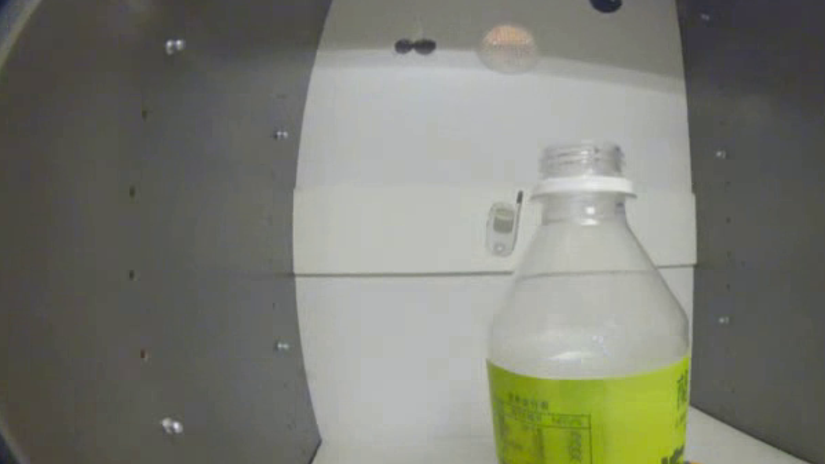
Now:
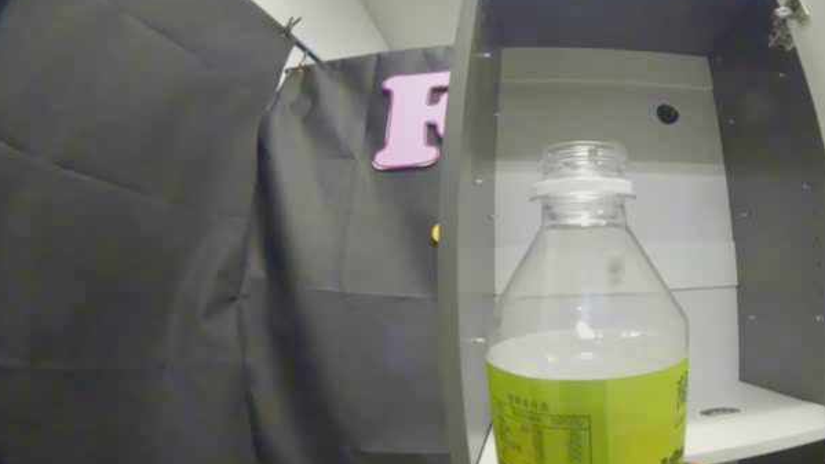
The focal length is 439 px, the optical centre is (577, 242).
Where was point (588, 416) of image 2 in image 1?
moved
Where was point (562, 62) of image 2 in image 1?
out of view
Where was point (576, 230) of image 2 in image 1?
moved
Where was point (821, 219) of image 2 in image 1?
out of view
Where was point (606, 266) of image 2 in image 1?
moved
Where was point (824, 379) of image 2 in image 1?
out of view
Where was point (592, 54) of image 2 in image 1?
out of view
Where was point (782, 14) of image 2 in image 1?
out of view
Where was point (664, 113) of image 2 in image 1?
out of view
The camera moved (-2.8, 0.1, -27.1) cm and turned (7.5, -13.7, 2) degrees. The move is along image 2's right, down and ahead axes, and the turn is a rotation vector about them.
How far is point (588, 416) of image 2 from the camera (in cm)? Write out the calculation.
Same point in image 1: it moved, so can't triangulate
Estimated depth ≈ 9.9 cm
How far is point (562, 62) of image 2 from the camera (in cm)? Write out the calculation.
Same point in image 1: out of view, so can't triangulate
Estimated depth ≈ 68.8 cm
